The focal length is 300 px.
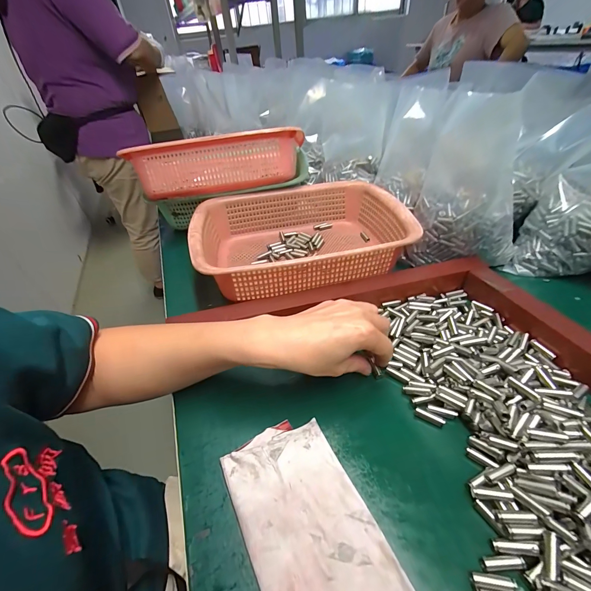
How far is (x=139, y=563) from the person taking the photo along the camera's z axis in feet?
0.925

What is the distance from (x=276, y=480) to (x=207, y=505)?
5.4 centimetres

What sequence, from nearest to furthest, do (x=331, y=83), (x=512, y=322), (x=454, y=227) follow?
(x=512, y=322) < (x=454, y=227) < (x=331, y=83)

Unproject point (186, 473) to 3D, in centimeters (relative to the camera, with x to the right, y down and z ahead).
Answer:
(-9.0, 14.7, 24.4)

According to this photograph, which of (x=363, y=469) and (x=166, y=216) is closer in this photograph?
(x=363, y=469)

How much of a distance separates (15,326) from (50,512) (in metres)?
0.114

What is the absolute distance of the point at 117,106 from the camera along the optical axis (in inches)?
39.80

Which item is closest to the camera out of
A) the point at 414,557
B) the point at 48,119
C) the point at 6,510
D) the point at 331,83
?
the point at 6,510

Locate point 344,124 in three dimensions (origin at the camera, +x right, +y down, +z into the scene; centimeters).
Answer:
(8.6, -30.1, 52.1)

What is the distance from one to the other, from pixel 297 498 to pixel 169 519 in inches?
9.04

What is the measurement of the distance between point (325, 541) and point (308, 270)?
0.844 ft

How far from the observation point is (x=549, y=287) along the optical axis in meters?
0.395

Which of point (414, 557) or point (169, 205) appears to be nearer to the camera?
point (414, 557)

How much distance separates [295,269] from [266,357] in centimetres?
14.3

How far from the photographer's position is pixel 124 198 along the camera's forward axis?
1231 mm

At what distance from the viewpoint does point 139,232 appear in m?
1.343

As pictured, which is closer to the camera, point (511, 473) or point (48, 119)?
point (511, 473)

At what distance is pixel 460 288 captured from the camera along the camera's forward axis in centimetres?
39.1

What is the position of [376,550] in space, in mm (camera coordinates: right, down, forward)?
(55, 173, 200)

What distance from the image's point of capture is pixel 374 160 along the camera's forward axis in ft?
1.680

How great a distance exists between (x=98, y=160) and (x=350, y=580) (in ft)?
4.353

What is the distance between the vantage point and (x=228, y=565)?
0.654ft

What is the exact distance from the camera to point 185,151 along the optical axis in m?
0.436
